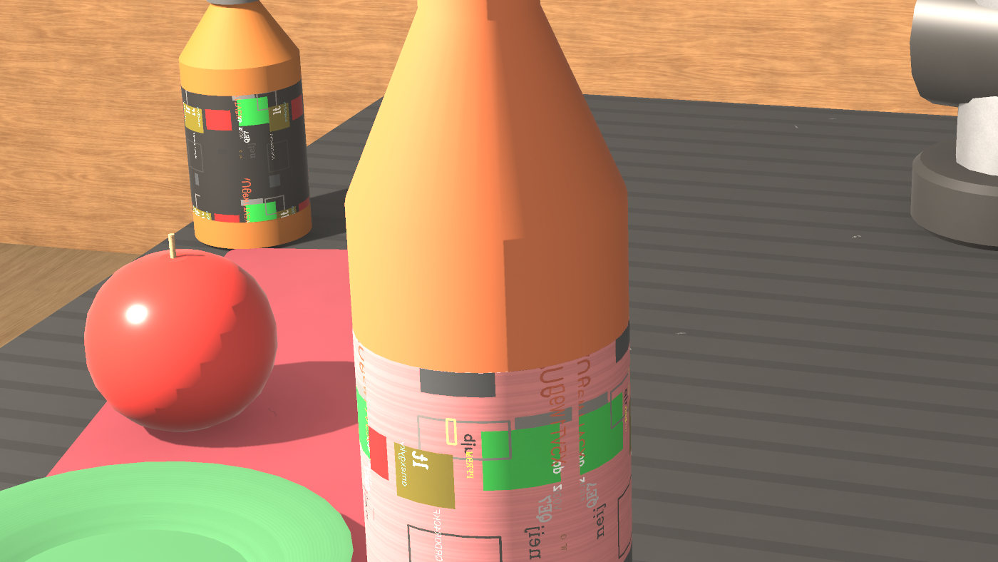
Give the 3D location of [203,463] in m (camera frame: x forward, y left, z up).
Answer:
(0.773, 0.116, -0.072)

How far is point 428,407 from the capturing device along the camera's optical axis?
512 mm

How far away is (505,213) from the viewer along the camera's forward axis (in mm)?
492

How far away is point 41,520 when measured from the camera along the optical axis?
29.25 inches

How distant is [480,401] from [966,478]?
1.093 feet

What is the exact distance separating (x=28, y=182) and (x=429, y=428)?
352.9cm

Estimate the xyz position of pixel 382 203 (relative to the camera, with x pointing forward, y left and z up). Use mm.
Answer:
(503, 30, 20)

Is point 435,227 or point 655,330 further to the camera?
point 655,330

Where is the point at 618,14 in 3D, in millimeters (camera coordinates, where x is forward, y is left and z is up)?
(3407, -207, 462)

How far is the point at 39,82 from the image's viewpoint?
12.545ft

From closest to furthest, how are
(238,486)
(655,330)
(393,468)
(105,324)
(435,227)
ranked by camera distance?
(435,227) < (393,468) < (238,486) < (105,324) < (655,330)

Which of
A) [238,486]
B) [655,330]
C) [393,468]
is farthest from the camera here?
[655,330]

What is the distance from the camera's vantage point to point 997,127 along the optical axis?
3.345ft

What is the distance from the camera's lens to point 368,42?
11.727ft

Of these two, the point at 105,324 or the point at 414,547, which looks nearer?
the point at 414,547

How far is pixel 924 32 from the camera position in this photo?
101.9 cm

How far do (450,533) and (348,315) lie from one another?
0.445 metres

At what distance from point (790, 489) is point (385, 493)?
28.2 centimetres

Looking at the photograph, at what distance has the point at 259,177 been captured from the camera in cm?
104.7

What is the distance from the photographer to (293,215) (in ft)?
3.495

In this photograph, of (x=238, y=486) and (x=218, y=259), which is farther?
(x=218, y=259)

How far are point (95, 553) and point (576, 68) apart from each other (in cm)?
279.2

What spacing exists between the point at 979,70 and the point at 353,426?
15.43 inches
